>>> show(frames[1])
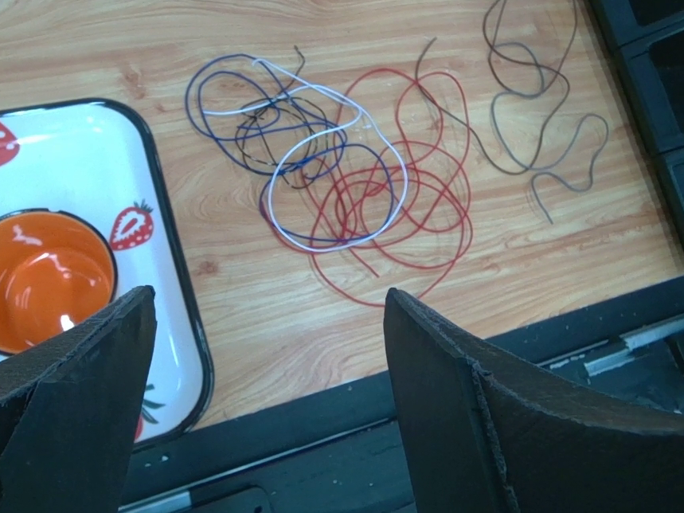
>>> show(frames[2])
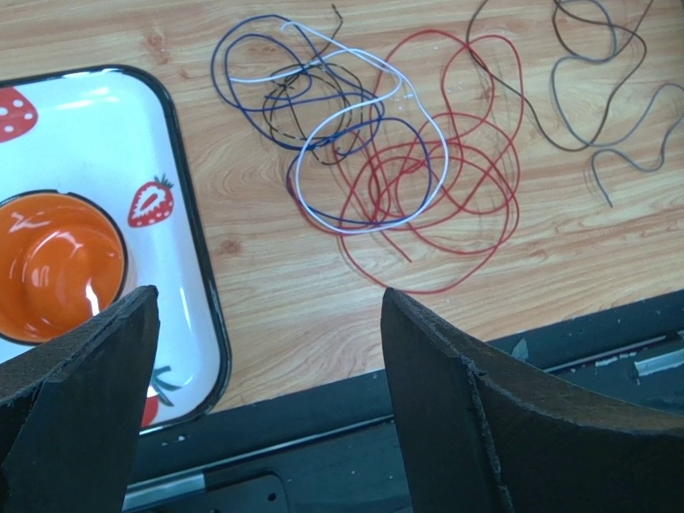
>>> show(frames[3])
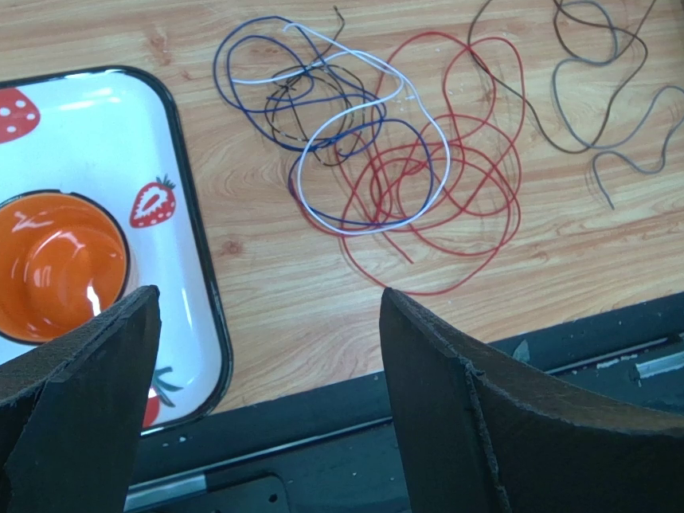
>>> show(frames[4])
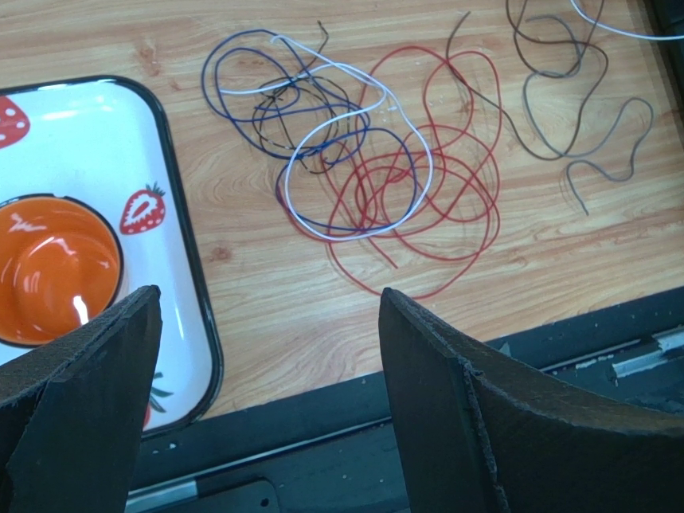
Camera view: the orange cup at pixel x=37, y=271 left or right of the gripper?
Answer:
left
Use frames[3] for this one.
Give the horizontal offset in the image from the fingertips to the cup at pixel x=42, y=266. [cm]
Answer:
left: 15.6 centimetres
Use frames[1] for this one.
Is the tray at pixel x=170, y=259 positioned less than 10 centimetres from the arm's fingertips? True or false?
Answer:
false
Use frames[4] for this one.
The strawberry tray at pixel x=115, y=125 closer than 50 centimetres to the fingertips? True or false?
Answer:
true
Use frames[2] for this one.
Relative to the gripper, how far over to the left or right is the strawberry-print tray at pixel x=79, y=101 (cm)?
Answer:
left: 14.7 centimetres
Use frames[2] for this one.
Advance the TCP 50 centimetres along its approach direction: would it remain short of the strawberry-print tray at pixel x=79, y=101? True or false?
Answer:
false
